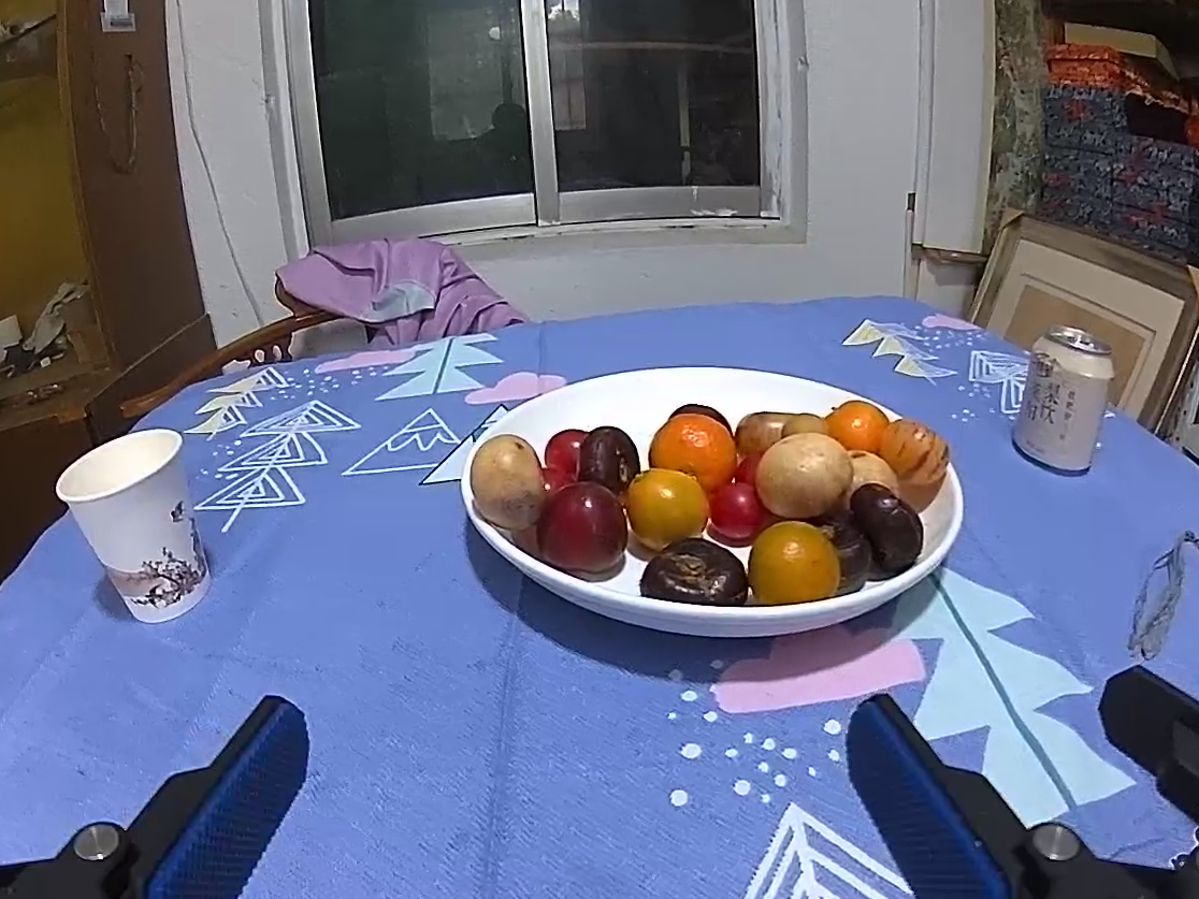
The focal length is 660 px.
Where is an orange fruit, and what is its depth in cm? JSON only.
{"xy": [695, 445], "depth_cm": 31.7}
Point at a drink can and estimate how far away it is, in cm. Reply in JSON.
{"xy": [1071, 366], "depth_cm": 32.9}
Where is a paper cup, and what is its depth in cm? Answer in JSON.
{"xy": [129, 497], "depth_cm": 25.5}
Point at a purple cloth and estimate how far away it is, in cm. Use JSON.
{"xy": [409, 289], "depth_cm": 106.2}
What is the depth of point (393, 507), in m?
0.375
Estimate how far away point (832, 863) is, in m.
0.178
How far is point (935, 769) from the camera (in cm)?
8.2
